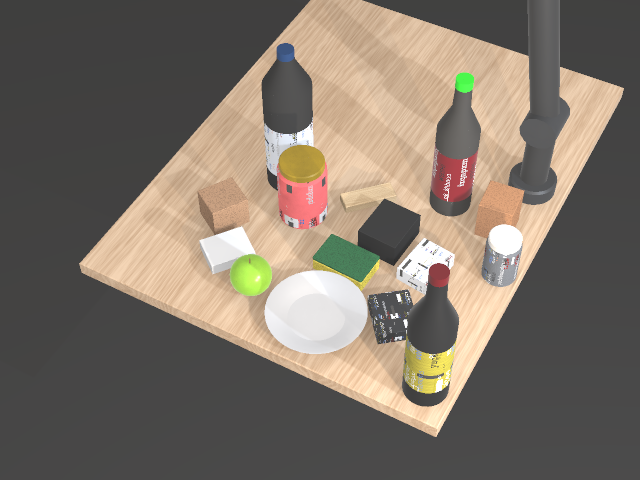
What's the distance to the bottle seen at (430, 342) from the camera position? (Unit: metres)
1.62

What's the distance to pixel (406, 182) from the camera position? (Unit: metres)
2.07

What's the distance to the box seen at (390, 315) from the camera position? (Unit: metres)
1.84

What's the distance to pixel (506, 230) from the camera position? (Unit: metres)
1.86

